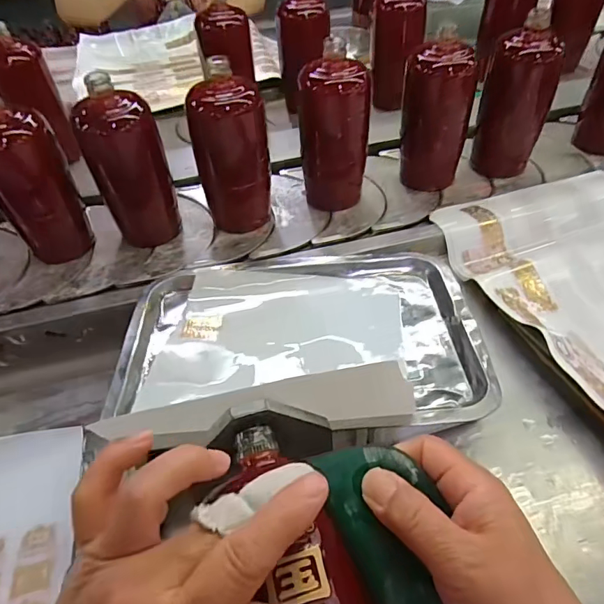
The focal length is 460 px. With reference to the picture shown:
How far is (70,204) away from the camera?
531 mm

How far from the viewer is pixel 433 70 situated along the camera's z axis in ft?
1.746

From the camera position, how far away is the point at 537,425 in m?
0.396

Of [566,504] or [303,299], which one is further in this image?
[303,299]

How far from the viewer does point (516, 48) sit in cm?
55.3

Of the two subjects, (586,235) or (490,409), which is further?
(586,235)

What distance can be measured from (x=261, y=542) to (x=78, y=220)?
0.479 metres

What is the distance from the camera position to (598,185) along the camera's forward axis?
595 mm

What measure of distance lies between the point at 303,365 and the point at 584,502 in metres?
0.238

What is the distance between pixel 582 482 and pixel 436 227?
0.996 feet

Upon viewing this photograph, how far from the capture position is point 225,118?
486mm

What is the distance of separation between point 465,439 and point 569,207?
35.8 centimetres

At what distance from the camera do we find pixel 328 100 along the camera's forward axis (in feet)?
1.678

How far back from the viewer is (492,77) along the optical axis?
1.930ft

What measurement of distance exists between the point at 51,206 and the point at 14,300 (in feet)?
0.366

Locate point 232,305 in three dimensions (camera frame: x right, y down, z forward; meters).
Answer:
(-0.068, 0.004, 0.455)

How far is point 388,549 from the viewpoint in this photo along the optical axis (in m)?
0.224

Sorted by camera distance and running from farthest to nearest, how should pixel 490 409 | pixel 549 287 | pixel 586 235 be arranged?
pixel 586 235 → pixel 549 287 → pixel 490 409

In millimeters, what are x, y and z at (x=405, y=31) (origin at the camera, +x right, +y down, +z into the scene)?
(163, -426, 727)

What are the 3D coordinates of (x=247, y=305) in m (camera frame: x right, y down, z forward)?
(-0.053, 0.003, 0.455)

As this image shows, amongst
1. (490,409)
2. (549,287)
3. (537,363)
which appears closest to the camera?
(490,409)

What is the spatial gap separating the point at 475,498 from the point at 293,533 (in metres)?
0.094

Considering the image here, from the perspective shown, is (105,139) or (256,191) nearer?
(105,139)
